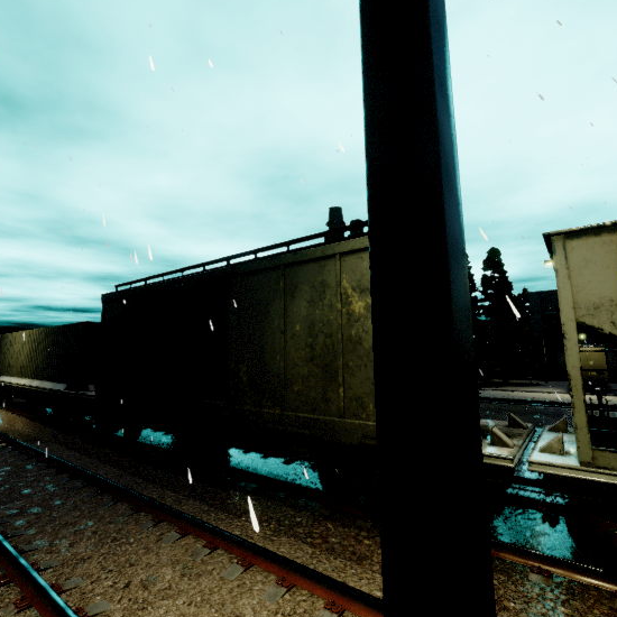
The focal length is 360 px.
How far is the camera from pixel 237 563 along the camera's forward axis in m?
4.82

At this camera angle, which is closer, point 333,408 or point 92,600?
point 92,600

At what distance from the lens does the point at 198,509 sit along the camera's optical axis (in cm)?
668

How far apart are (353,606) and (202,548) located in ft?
7.67

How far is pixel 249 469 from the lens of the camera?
29.3 ft

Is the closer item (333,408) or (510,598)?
(510,598)

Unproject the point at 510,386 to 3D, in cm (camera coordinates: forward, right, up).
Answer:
(3472, 1867, -714)

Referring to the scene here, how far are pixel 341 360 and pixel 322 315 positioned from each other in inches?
36.4

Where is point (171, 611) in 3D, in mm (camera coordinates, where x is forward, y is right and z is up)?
(3969, -1525, -3324)

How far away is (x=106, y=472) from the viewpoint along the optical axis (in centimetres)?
862

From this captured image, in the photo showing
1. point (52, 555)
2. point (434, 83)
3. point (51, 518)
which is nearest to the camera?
point (434, 83)

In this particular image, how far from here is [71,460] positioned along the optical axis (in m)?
9.51

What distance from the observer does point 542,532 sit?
19.8ft

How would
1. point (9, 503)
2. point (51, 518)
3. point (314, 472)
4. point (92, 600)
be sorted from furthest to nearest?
point (314, 472)
point (9, 503)
point (51, 518)
point (92, 600)

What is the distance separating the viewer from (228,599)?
4195mm

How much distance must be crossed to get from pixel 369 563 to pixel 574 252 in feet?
16.2

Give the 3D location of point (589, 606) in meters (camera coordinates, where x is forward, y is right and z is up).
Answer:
(4.27, 3.10, -3.29)

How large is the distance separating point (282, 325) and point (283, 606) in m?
4.35

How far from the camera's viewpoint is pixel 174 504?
6849mm

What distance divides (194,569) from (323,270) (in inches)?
196

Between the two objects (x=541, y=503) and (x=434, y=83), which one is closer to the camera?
(x=434, y=83)

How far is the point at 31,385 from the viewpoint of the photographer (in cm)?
1571

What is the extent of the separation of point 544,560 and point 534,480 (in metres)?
4.17
